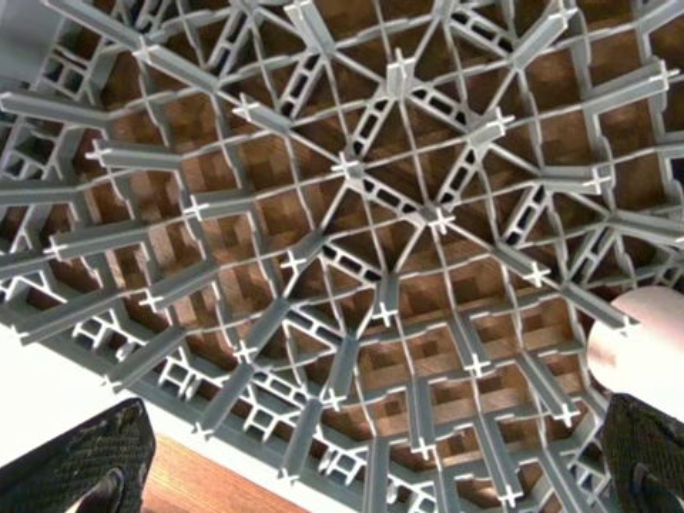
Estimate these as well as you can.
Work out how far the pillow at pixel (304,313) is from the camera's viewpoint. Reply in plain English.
I can't answer that: there isn't a pillow in the photo.
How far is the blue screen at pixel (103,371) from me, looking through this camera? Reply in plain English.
There isn't a blue screen in this view.
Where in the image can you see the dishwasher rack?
(381,214)
